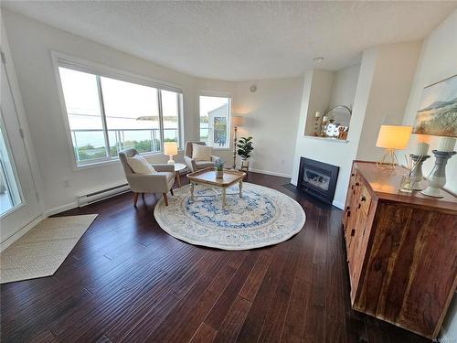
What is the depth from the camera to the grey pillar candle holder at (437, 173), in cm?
129.0
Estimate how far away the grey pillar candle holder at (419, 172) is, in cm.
141.5
